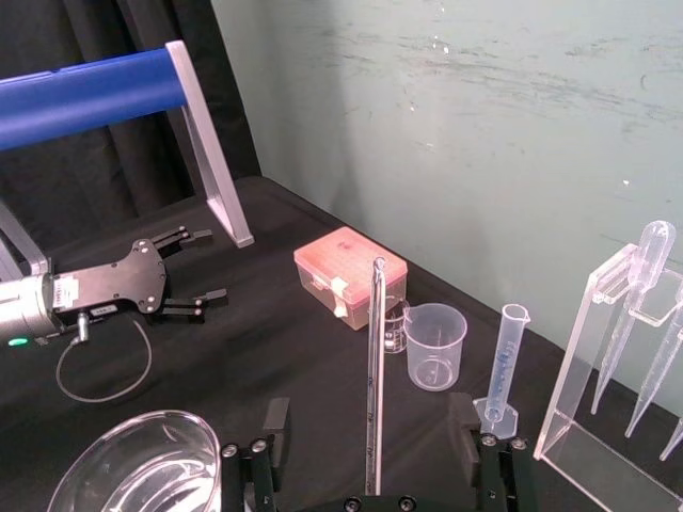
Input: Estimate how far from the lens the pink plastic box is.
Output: Around 19.2 inches.
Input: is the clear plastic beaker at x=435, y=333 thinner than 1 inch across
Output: No.
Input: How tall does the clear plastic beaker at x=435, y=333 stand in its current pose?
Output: Around 2.7 inches.
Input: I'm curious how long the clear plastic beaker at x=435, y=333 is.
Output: Around 3.3 inches.
